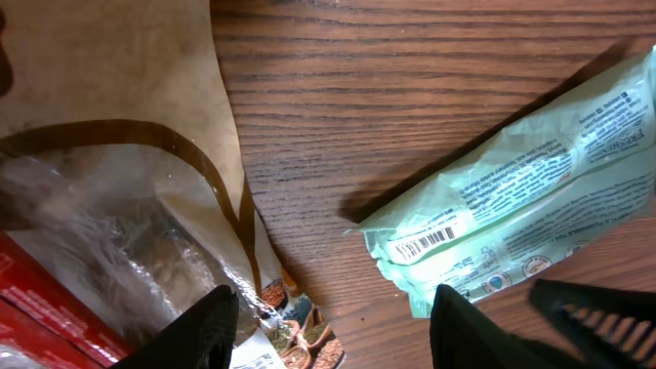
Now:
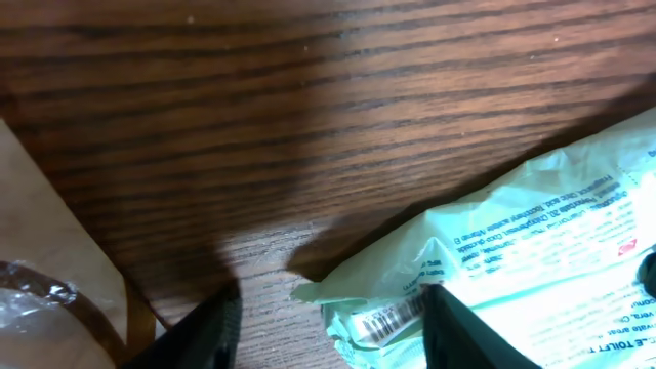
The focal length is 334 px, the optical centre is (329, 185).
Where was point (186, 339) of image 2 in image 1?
on the gripper
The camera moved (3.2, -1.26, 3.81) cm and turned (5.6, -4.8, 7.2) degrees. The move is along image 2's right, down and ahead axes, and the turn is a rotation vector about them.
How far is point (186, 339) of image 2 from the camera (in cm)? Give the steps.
In image 1: it moves with the camera, so can't triangulate
Estimated depth ≈ 6.3 cm
